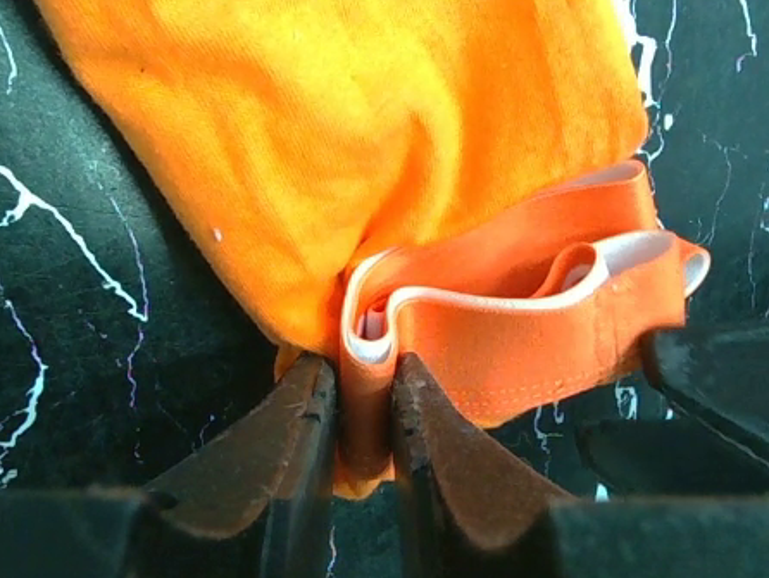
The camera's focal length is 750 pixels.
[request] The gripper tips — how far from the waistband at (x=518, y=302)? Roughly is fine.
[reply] 3 centimetres
